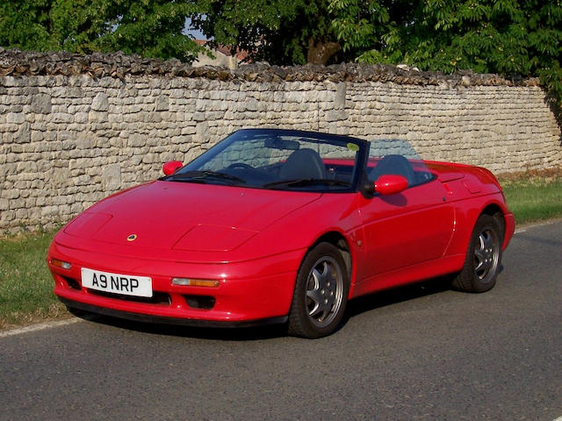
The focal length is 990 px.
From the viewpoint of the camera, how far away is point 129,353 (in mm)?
6055

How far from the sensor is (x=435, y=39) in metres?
25.5

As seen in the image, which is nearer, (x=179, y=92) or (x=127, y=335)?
(x=127, y=335)

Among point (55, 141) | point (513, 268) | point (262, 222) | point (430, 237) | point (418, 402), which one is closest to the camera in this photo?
point (418, 402)

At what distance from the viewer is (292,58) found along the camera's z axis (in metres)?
31.5

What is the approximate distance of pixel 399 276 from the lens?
7520 millimetres

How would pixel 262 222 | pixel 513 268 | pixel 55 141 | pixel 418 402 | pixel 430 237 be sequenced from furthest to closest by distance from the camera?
pixel 55 141 → pixel 513 268 → pixel 430 237 → pixel 262 222 → pixel 418 402

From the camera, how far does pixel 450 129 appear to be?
22.2 metres

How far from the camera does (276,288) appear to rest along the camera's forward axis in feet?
20.2

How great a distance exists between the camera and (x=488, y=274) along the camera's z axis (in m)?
8.59

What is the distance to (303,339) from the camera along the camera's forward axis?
21.5 ft

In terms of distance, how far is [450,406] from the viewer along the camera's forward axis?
516cm

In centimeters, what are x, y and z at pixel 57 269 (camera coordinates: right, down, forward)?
(-147, 39, 651)

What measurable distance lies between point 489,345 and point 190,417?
2.57 m

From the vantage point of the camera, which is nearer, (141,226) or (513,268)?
(141,226)

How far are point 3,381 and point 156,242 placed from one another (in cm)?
133

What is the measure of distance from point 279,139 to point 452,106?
49.5 feet

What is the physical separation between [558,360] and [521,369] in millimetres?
410

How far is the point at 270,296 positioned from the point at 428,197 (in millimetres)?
2215

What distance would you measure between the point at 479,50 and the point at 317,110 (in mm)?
7540

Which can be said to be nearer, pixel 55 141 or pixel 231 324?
pixel 231 324

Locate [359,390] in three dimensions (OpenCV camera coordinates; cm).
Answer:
(43, 98, 540)

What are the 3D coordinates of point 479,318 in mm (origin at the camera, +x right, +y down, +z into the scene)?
(1496, 819, 7484)
